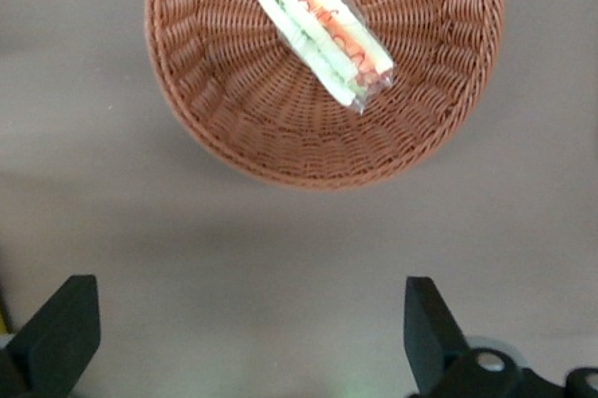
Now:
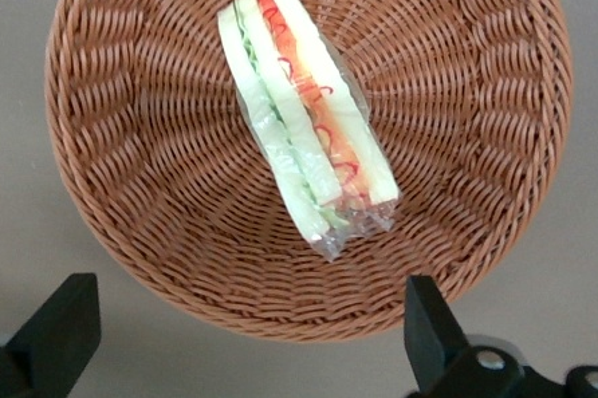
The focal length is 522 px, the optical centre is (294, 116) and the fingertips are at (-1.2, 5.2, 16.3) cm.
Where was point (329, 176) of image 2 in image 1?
[348, 64]
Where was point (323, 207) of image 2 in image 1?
[349, 83]
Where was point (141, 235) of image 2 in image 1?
[236, 142]
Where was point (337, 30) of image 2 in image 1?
out of view
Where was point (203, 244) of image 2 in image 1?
[277, 140]
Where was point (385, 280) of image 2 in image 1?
[406, 132]
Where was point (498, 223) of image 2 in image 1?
[471, 73]
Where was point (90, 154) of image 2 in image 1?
[189, 96]
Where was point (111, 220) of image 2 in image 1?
[214, 136]
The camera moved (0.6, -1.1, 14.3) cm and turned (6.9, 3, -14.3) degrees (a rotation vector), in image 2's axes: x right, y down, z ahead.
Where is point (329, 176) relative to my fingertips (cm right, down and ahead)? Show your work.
In image 1: (348, 64)
Lens distortion: small
With the camera's turn undone = (348, 64) rotated by (-6.9, -3, 14.3) degrees = (324, 138)
Disparity in y = 138 - 176 = -38 px
Pixels from centre = 138 - 116 = 22 px
Depth = (focal length * move down - pixels from centre * move ahead) / disparity = (522 * (-1.1) - 22 * 14.3) / (-38) = (-574.2 - 314.6) / (-38) = -888.8 / (-38) = 23.4 cm
Right of the camera = (x - centre x) * depth / focal length = (329 - 294) * 23.4 / 522 = 1.6 cm
Down from the camera = (y - centre y) * depth / focal length = (176 - 116) * 23.4 / 522 = 2.7 cm
From the fingertips = (right, down, depth) - fingertips = (1.6, 2.7, 23.4) - (-1.2, 5.2, 16.3) = (2.8, -2.5, 7.1) cm
Between the fingers? no
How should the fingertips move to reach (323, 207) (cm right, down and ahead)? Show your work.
In image 1: (349, 83)
Lens distortion: small
With the camera's turn undone = (349, 83) rotated by (-6.9, -3, 14.3) degrees = (320, 156)
Disparity in y = 156 - 207 = -51 px
Pixels from centre = 156 - 116 = 40 px
Depth = (focal length * move down - pixels from centre * move ahead) / disparity = (522 * (-1.1) - 40 * 14.3) / (-51) = (-574.2 - 572) / (-51) = -1146.2 / (-51) = 22.5 cm
Right of the camera = (x - centre x) * depth / focal length = (323 - 294) * 22.5 / 522 = 1.2 cm
Down from the camera = (y - centre y) * depth / focal length = (207 - 116) * 22.5 / 522 = 3.9 cm
From the fingertips = (right, down, depth) - fingertips = (1.2, 3.9, 22.5) - (-1.2, 5.2, 16.3) = (2.4, -1.3, 6.2) cm
Between the fingers? no
